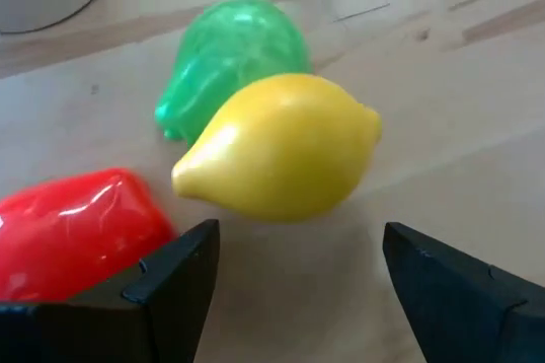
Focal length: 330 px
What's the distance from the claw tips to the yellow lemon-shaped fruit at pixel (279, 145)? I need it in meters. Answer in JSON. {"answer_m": 0.041}
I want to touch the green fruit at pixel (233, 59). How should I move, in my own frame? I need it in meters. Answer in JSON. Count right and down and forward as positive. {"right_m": -0.023, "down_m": -0.057, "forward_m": 0.021}
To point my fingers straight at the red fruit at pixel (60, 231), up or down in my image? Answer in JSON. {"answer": "up"}
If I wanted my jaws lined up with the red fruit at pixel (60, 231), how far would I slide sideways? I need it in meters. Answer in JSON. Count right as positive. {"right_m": -0.068}
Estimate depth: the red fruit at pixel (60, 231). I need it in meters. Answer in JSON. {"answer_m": 0.090}
